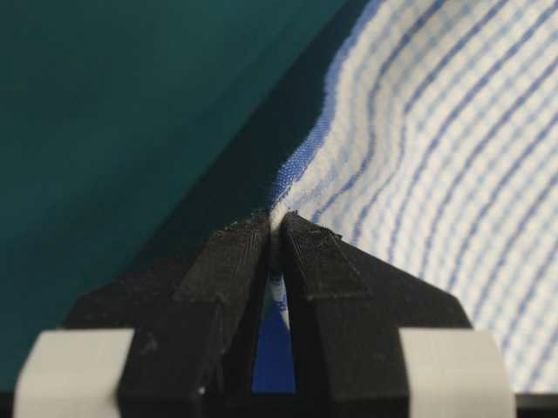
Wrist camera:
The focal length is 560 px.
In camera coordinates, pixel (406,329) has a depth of 8.8 cm.
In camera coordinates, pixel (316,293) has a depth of 9.7 cm.
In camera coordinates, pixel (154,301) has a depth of 9.3 cm.
